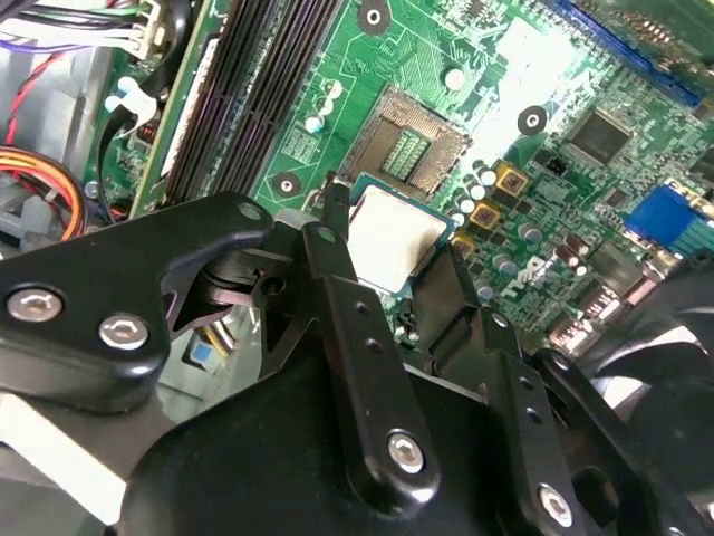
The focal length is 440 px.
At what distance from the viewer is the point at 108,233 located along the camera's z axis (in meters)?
0.080

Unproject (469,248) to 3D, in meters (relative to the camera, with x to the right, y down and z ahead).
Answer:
(0.052, -0.008, 0.203)

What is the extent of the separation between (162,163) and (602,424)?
161 millimetres

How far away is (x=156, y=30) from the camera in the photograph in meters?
0.145

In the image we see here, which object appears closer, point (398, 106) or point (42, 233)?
point (398, 106)

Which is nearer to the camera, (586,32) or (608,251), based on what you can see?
(586,32)

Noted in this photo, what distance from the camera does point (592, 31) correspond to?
157 millimetres

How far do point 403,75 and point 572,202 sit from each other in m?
0.095

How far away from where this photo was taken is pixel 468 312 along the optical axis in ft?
0.417

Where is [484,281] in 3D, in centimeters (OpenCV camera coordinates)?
(6.4, 0.8, 21.9)

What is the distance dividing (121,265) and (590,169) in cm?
18.7

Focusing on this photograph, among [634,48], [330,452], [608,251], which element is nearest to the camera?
[330,452]

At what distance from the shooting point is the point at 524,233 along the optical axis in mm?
198

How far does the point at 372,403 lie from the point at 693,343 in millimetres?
147

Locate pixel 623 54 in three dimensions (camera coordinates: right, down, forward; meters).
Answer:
(0.097, -0.077, 0.159)

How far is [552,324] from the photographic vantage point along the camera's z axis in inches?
9.12

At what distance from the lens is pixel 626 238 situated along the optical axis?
0.672 feet

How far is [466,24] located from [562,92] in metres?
0.047

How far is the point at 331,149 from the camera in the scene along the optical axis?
0.186m

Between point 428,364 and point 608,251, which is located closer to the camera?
point 428,364

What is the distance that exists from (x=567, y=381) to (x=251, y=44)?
0.504 ft

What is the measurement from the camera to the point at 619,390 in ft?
0.546

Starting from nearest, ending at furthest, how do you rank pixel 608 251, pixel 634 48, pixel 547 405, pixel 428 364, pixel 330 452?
pixel 330 452
pixel 547 405
pixel 428 364
pixel 634 48
pixel 608 251
